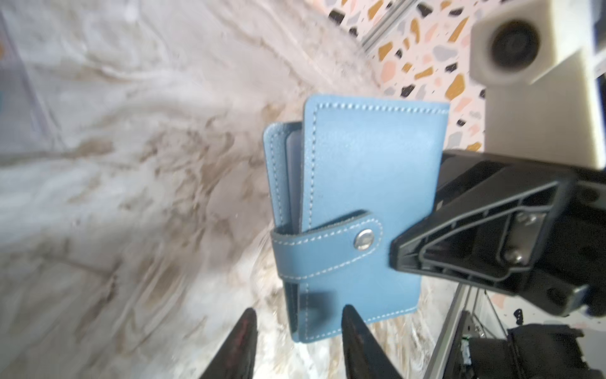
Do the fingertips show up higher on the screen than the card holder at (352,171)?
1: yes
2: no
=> 2
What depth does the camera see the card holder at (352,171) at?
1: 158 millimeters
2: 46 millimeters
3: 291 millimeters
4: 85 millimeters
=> 4
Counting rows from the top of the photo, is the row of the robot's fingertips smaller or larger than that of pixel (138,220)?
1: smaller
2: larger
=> 2
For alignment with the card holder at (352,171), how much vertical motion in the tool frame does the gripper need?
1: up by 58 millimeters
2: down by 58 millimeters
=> 1
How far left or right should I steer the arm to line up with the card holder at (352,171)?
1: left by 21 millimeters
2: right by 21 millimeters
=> 2
